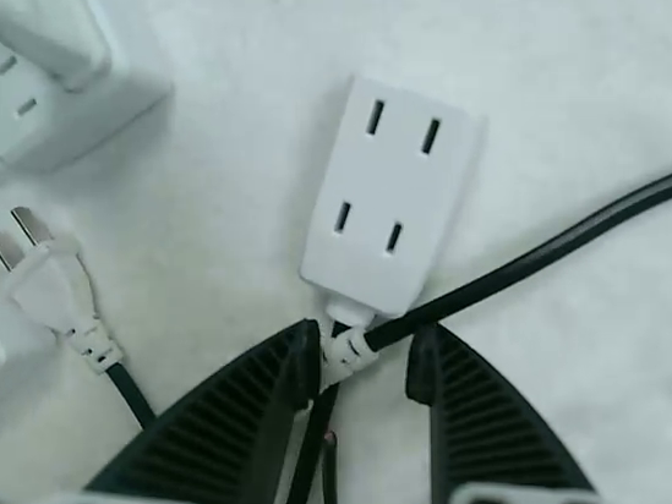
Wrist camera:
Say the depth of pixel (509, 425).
0.095m

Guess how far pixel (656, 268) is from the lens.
0.124m

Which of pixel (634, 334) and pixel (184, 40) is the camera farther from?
pixel (184, 40)

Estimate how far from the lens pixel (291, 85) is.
0.148m

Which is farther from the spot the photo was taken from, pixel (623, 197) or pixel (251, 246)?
pixel (251, 246)

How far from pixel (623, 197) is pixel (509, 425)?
0.061m

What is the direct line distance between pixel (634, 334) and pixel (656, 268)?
0.016m

